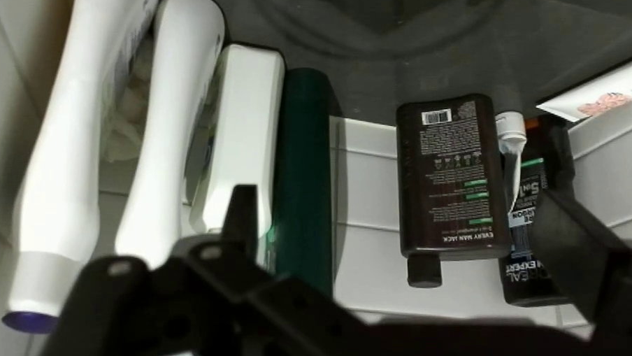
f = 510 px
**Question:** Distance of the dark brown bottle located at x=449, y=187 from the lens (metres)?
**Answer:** 0.423m

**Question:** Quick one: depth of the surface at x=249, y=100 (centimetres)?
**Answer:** 37.3cm

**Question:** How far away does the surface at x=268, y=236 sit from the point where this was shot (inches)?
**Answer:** 14.5in

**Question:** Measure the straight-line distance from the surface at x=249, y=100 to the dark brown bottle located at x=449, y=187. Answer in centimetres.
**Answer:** 17.8cm

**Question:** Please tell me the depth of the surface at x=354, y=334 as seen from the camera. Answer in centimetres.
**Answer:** 8.5cm

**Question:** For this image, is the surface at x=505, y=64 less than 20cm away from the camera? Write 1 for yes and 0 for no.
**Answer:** 0

